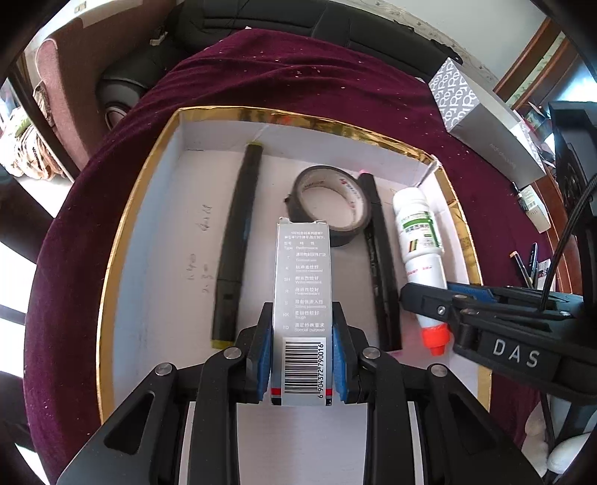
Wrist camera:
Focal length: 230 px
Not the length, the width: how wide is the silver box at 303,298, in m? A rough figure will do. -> About 0.03 m
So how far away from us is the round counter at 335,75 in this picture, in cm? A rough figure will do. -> About 27 cm
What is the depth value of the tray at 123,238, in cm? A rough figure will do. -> About 9 cm
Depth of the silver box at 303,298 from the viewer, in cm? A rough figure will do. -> About 10 cm
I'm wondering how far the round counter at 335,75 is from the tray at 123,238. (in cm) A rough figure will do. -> About 34 cm
